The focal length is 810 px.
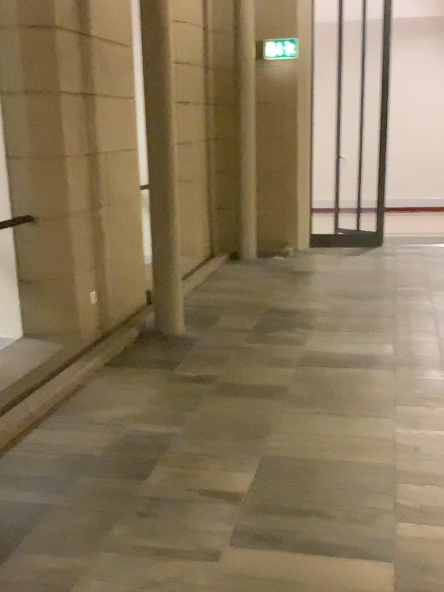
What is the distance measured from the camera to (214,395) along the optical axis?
452cm

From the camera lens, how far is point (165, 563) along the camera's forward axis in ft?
9.23

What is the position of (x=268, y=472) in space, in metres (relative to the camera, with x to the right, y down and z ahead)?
(0.20, 0.78, 3.55)

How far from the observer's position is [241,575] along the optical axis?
2738mm

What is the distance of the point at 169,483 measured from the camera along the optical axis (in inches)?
136

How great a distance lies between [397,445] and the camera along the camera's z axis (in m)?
3.84

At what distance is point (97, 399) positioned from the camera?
14.8 feet

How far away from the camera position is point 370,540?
2.96 metres

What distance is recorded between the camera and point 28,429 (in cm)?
405

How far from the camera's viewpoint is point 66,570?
2770 millimetres
